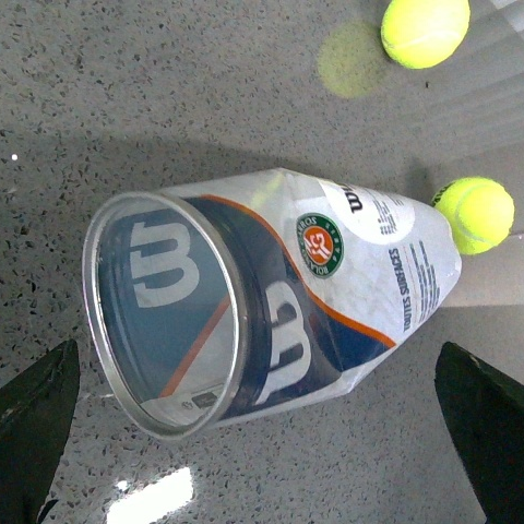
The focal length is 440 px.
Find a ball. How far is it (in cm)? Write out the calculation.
Position in the image: (477, 206)
Edges: (460, 179), (496, 245)
Span in pixels = √((496 - 460)² + (245 - 179)²) = 75 px
Actual span ≈ 6.3 cm
Depth = focal length × actual span / span in pixels = 440 × 6.3 / 75 = 37.0 cm
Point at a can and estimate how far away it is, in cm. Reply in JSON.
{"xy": [247, 295], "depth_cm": 11.4}
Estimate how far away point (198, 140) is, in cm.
20.6
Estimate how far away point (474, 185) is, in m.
0.358
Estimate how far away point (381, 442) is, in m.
0.295
